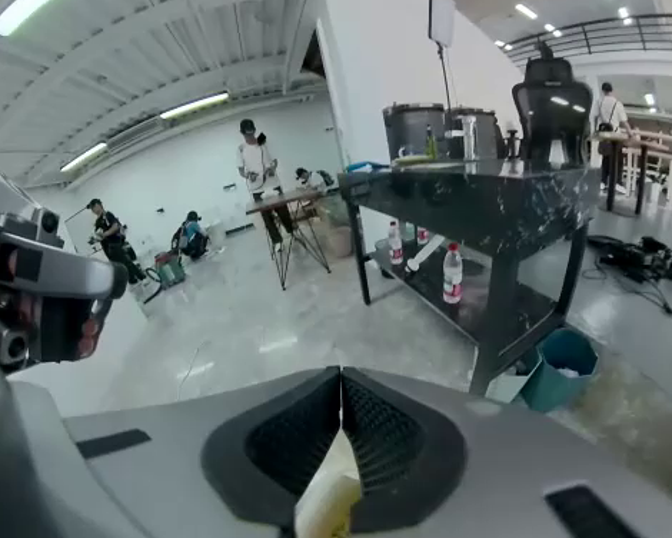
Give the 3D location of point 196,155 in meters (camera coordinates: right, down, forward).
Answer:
(-2.925, -2.359, 3.767)

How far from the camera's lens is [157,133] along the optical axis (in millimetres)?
3143

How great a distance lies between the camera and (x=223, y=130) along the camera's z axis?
372.6cm

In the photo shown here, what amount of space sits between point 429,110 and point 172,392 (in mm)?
2863

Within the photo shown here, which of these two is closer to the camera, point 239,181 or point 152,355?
point 152,355

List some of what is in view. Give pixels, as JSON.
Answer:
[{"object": "cream bin", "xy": [325, 522]}]

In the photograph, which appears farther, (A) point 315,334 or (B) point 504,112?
(B) point 504,112

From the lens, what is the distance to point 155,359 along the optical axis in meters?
1.319

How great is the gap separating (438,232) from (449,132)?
1.732 feet

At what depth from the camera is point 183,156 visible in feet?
12.109

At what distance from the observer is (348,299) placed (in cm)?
156.1

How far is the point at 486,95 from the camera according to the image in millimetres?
2243

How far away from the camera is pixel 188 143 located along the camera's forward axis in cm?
361.6

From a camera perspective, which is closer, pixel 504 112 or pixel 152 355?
pixel 152 355

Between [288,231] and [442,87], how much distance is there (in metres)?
2.734

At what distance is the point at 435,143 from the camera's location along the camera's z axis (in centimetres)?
92.1

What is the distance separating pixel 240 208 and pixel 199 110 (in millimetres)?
2221

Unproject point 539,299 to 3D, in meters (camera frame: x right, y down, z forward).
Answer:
(0.771, 0.120, 0.629)
